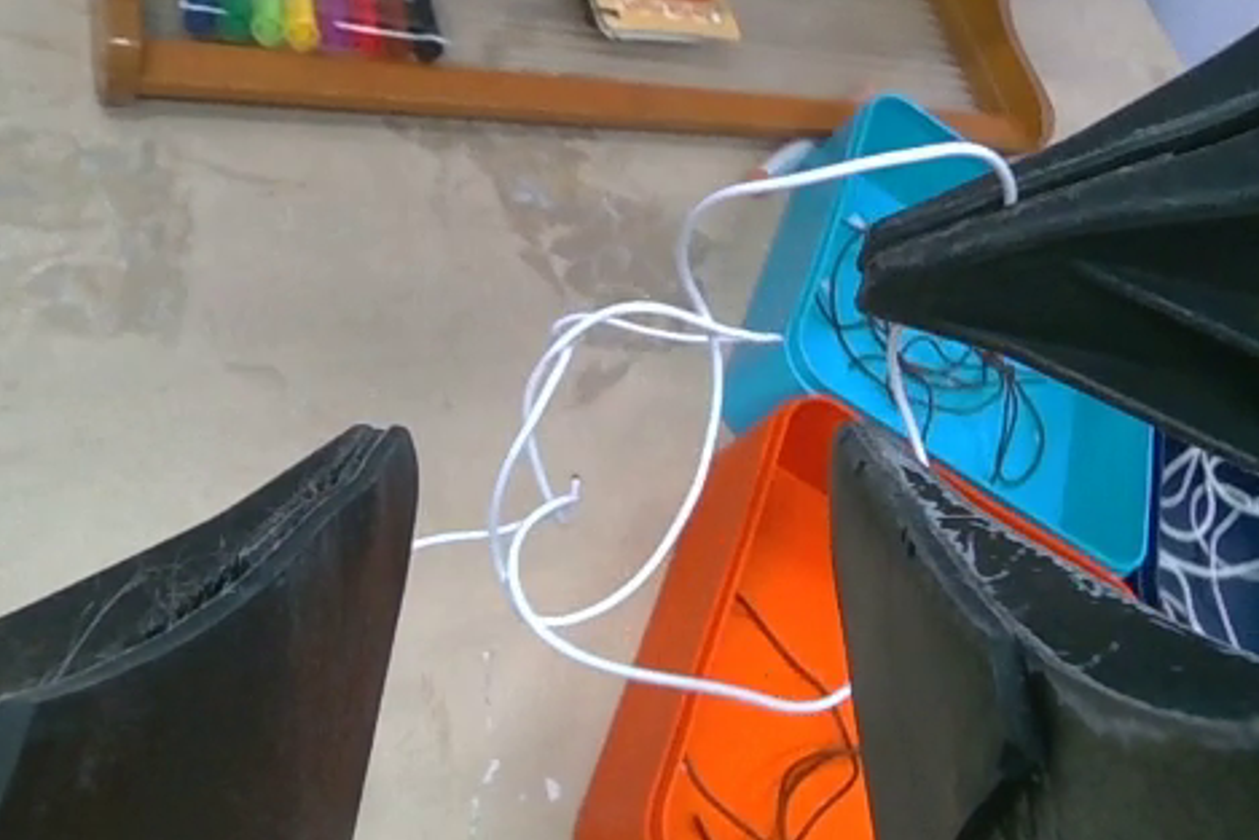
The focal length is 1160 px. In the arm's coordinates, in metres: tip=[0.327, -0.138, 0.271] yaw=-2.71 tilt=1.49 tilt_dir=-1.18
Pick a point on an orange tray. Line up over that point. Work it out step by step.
Orange tray: at (664, 760)
Where the gripper would land: (244, 820)
Gap right in the picture ~ 0.111 m
Gap up in the picture ~ 0.018 m
Picture right, in the arm's axes = (cos(yaw), sin(yaw)) = (cos(-2.71), sin(-2.71)) = (-0.908, -0.418)
Picture up, in the arm's axes = (-sin(yaw), cos(yaw)) = (0.418, -0.908)
Move = gap right * picture right + gap up * picture up = 0.111 * (-0.908, -0.418) + 0.018 * (0.418, -0.908) = (-0.093, -0.063) m
New position = tip + move = (0.327, -0.138) + (-0.093, -0.063) = (0.234, -0.201) m
Length of the move = sqrt((-0.093)**2 + (-0.063)**2) = 0.112 m
Lined up to begin with (within 0.02 m)? 0.112 >= 0.02, so no
